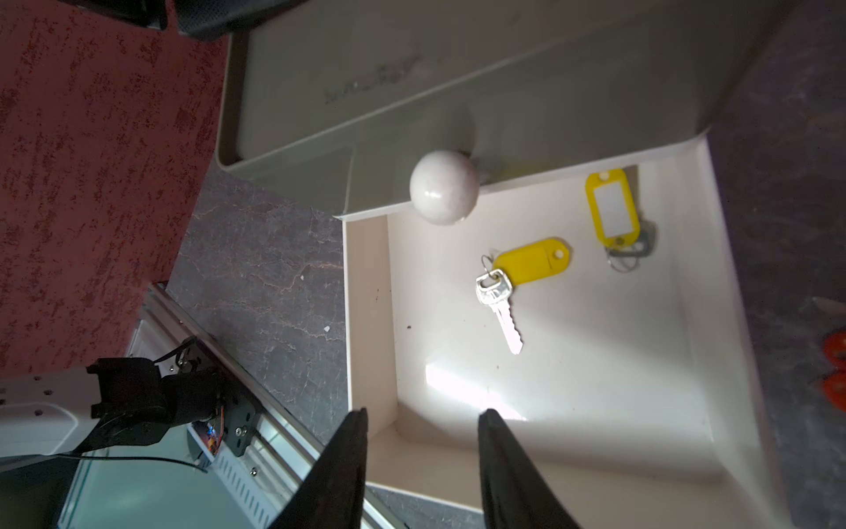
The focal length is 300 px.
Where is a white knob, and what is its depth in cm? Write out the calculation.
Pixel: (444, 177)
Edge pixels: (410, 188), (479, 188)
Span in the image = 479 - 410 = 69 px
Real span ~ 2.8 cm
Distance = focal length * real span / span in the image = 300 * 2.8 / 69 = 12.2 cm
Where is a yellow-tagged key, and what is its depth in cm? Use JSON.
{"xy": [542, 259], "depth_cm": 19.5}
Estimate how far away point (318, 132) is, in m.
0.11
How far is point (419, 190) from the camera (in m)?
0.12
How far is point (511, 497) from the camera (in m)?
0.06
